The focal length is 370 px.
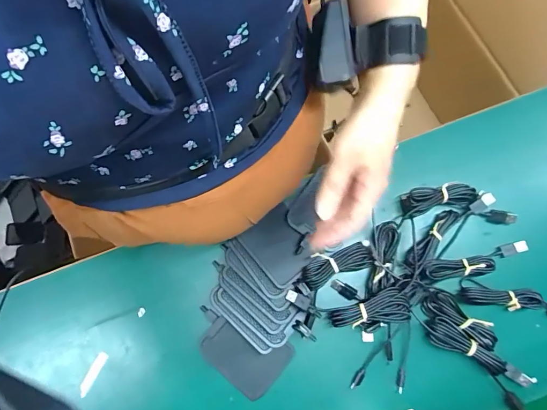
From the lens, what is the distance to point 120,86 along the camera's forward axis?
0.159 metres

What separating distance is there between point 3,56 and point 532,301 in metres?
0.552

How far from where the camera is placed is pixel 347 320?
435 millimetres

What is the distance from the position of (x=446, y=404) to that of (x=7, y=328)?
542mm

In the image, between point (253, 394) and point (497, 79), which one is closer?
point (253, 394)

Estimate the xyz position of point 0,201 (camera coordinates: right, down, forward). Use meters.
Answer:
(-0.862, -0.011, 1.122)

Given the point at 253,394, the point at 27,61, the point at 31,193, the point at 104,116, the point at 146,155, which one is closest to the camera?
the point at 27,61

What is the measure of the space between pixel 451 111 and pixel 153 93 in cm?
87.6

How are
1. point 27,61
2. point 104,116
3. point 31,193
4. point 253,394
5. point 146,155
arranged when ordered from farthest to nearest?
point 31,193 > point 253,394 > point 146,155 > point 104,116 > point 27,61

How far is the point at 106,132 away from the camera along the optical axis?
0.584 feet

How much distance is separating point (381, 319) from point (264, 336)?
13.8 centimetres

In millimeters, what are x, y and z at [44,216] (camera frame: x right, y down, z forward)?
(-689, 36, 1077)

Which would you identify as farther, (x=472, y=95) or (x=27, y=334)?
(x=472, y=95)

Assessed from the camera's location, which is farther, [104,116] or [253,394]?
[253,394]

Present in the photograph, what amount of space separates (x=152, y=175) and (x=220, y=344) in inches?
10.34

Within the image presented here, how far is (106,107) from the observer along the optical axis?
0.548 ft

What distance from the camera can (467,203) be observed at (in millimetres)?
477

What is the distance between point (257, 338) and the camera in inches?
17.21

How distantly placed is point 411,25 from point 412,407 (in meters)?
0.410

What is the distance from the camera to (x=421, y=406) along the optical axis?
0.443 metres

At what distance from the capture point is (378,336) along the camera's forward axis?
457 mm

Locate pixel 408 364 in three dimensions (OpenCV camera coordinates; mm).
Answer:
(164, 195, 456)

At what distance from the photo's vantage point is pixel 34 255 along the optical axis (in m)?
1.082
